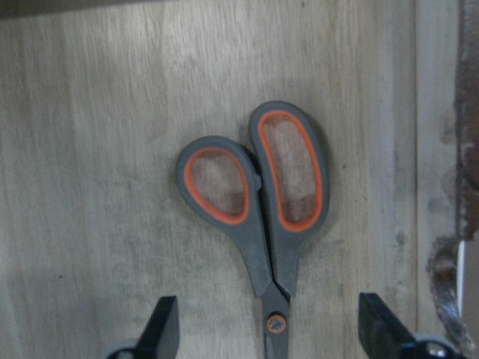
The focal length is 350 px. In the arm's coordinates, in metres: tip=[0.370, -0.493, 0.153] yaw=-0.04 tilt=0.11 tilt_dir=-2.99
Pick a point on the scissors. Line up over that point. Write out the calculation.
Scissors: at (266, 247)
Spot straight below the gripper: (268, 279)
Error right in the image: about -0.002 m
Error up in the image: about 0.018 m
Image right, in the arm's axes = (cos(yaw), sin(yaw)) = (cos(-0.04), sin(-0.04)) = (0.999, -0.040)
Image up, in the arm's axes = (-sin(yaw), cos(yaw)) = (0.040, 0.999)
Move = error right * image right + error up * image up = -0.002 * (0.999, -0.040) + 0.018 * (0.040, 0.999) = (-0.001, 0.018) m
Target = tip + move = (0.370, -0.493) + (-0.001, 0.018) = (0.369, -0.475) m
Distance to move = sqrt((-0.001)^2 + 0.018^2) = 0.018 m
Already lined up (within 0.02 m)? 0.018 < 0.02, so yes
